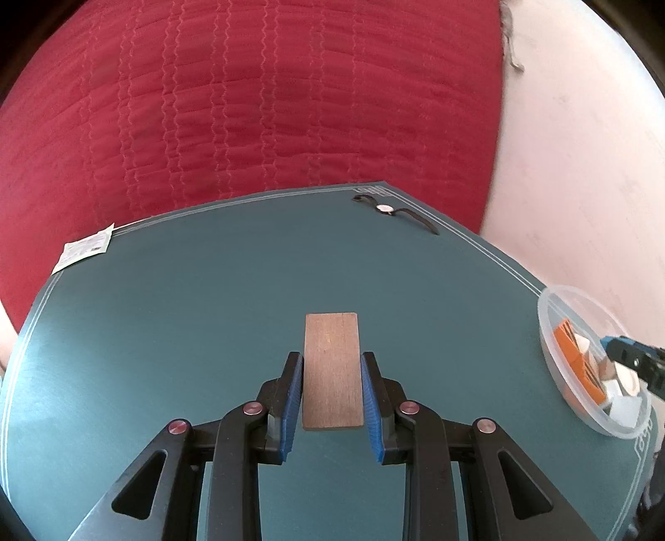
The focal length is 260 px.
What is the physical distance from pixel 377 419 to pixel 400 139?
0.650 m

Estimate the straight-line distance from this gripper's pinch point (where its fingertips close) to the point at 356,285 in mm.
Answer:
148

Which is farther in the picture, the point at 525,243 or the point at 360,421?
the point at 525,243

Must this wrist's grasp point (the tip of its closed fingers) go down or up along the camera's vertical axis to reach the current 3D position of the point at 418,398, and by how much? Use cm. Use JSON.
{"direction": "down", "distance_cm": 4.3}

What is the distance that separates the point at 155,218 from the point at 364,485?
0.530 m

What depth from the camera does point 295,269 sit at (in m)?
0.288

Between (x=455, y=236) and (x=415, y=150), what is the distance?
1.121 ft

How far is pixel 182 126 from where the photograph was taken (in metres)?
0.351

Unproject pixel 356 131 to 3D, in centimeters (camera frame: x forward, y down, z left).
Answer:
(50.0, -36.4, -5.3)

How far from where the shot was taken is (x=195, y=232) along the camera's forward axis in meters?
0.351

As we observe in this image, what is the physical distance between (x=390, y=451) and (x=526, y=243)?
959 mm

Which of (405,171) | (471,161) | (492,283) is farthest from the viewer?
(471,161)

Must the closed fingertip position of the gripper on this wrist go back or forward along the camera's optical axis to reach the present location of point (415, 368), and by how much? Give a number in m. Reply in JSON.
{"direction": "forward", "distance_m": 0.060}

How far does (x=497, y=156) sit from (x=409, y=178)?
46.5 centimetres

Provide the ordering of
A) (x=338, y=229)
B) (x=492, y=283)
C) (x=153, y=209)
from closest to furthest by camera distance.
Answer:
(x=492, y=283), (x=338, y=229), (x=153, y=209)

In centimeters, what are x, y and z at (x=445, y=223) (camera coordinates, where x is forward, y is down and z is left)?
(42.8, -12.6, -20.6)

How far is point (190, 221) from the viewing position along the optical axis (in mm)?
386

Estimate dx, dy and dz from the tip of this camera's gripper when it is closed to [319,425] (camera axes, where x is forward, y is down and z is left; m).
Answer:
(-0.031, 0.022, 0.006)

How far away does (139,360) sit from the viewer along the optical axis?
0.172 metres

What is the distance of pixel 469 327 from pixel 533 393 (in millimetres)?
95

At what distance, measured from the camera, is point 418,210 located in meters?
0.464

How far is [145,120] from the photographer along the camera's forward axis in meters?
0.305

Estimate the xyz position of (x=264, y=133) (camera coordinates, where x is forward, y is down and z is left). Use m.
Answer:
(0.434, -0.319, 0.140)

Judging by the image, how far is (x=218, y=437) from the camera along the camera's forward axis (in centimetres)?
6.1

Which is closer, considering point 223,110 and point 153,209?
point 223,110

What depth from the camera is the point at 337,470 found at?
0.128 m

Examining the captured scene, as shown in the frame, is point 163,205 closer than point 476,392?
No
